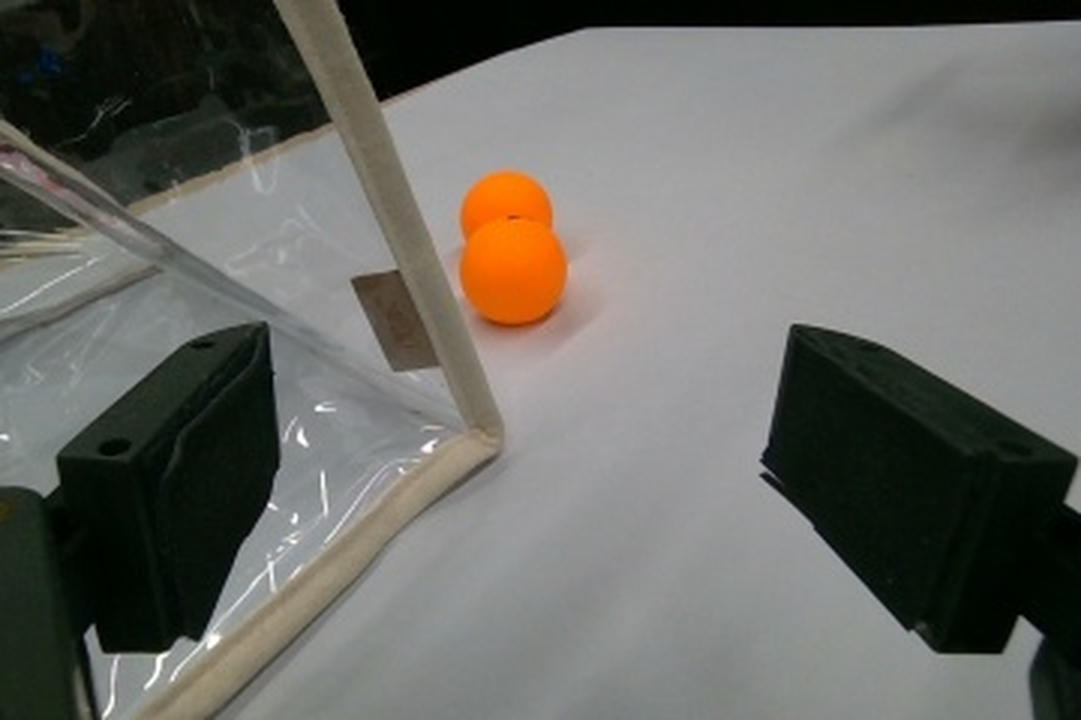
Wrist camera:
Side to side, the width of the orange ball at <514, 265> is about 0.04 m.
